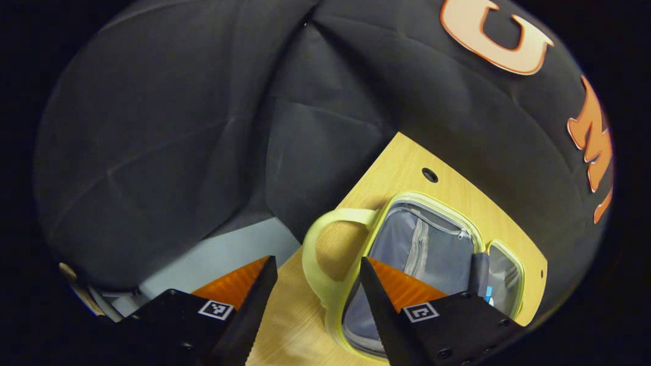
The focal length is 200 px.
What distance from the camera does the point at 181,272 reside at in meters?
0.55

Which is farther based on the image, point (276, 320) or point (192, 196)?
point (192, 196)

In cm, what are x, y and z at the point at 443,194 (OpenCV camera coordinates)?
(31.9, 3.7, 45.9)

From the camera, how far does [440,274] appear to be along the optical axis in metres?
0.24

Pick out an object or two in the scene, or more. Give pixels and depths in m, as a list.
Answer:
- wooden table (412, 159): 0.523 m
- small suitcase (419, 252): 0.260 m

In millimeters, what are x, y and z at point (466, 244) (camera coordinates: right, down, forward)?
(262, 133, 276)

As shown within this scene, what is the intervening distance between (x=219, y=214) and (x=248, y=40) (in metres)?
0.67

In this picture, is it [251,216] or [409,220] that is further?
[251,216]

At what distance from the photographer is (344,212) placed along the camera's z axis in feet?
0.91

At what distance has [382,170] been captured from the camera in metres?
0.44

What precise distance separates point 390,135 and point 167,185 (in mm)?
705

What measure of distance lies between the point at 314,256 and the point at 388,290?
12.9cm

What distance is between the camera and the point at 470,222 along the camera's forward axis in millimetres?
289

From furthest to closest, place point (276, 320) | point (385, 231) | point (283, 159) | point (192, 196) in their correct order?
point (283, 159), point (192, 196), point (385, 231), point (276, 320)

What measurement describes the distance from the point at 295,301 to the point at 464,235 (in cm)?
32.0

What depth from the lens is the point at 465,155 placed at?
48.5 centimetres

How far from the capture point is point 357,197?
13.61 inches

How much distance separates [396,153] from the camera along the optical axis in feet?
1.70
